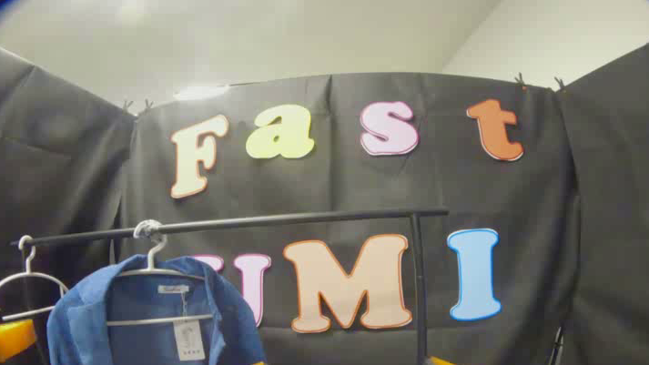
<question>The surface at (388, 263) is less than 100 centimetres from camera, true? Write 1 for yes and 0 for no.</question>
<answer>1</answer>
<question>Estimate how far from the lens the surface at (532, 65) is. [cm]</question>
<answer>The camera is 94.2 centimetres from the surface at (532, 65).</answer>
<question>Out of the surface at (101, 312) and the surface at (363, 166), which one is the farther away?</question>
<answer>The farther one is the surface at (363, 166).</answer>
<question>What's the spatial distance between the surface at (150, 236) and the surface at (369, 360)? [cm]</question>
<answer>Somewhere around 69.0 centimetres.</answer>
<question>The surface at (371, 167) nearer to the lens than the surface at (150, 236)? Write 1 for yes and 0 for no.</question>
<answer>0</answer>
